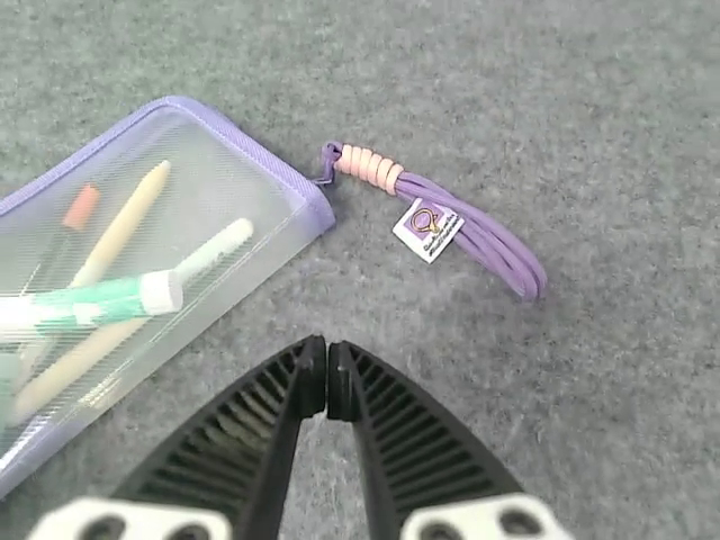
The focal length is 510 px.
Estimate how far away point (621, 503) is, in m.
0.225
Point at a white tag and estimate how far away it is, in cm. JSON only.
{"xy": [429, 225], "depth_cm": 28.1}
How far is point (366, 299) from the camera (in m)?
0.266
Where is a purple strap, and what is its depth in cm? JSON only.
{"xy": [491, 244], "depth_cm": 26.7}
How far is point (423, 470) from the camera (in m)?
0.088
